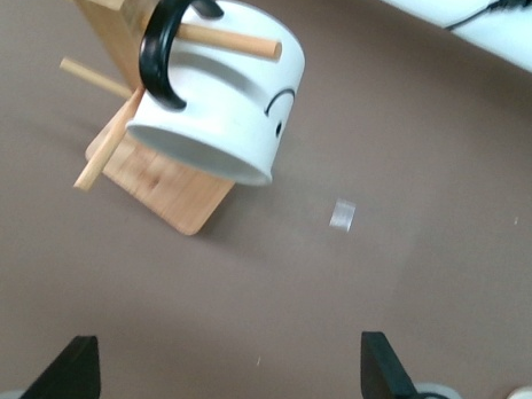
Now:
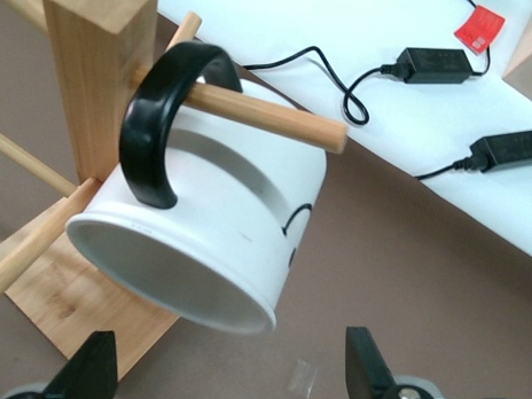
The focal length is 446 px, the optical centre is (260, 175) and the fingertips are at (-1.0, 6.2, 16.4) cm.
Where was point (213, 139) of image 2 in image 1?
[205, 56]
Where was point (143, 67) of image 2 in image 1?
[146, 17]
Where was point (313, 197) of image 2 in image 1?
[294, 82]
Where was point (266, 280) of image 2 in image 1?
[257, 149]
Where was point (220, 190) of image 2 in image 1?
[214, 92]
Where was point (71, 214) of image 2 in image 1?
[129, 117]
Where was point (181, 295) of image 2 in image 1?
[215, 165]
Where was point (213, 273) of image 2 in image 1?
[219, 150]
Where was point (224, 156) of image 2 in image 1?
[214, 67]
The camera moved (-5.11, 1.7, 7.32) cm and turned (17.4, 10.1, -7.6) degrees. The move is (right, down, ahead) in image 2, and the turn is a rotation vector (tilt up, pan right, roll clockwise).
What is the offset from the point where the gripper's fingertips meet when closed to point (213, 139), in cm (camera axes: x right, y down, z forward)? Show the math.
In image 1: (205, 56)
Lens distortion: small
Without the rotation = (205, 56) rotated by (-17.4, -10.1, 7.6) degrees = (133, 181)
Disparity in x = 133 - 213 = -80 px
Pixels from centre = 133 - 260 = -127 px
Depth = (focal length * move right - pixels from centre * move ahead) / disparity = (446 * (-5.11) - (-127) * 7.32) / (-80) = (-2279.06 - (-929.64)) / (-80) = -1349.42 / (-80) = 16.9 cm
Right of the camera = (x - centre x) * depth / focal length = (213 - 260) * 16.9 / 446 = -1.8 cm
Down from the camera = (y - centre y) * depth / focal length = (139 - 175) * 16.9 / 446 = -1.4 cm
From the fingertips = (right, down, depth) - fingertips = (-1.8, -1.4, 16.9) - (-1.0, 6.2, 16.4) = (-0.8, -7.6, 0.5) cm
Would closing now pinch that exact spot? no
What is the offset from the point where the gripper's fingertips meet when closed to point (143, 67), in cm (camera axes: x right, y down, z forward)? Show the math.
In image 1: (146, 17)
Lens distortion: small
Without the rotation = (146, 17) rotated by (-17.4, -10.1, 7.6) degrees = (81, 135)
Disparity in y = 135 - 67 = 68 px
Pixels from centre = 135 - 175 = -40 px
Depth = (focal length * move down - pixels from centre * move ahead) / disparity = (446 * 1.7 - (-40) * 7.32) / 68 = (758.2 - (-292.8)) / 68 = 1051 / 68 = 15.5 cm
Right of the camera = (x - centre x) * depth / focal length = (143 - 260) * 15.5 / 446 = -4.1 cm
Down from the camera = (y - centre y) * depth / focal length = (67 - 175) * 15.5 / 446 = -3.8 cm
From the fingertips = (right, down, depth) - fingertips = (-4.1, -3.8, 15.5) - (-1.0, 6.2, 16.4) = (-3.1, -10.0, -0.9) cm
Would closing now pinch that exact spot? no
